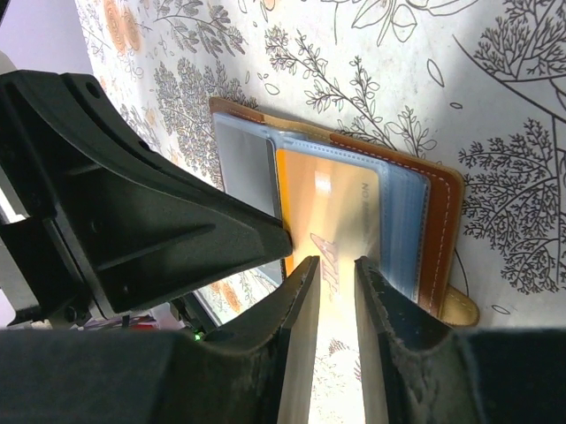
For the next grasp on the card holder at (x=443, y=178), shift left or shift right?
Right.
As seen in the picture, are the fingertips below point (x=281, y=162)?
Yes.
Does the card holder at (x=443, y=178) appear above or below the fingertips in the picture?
Above.
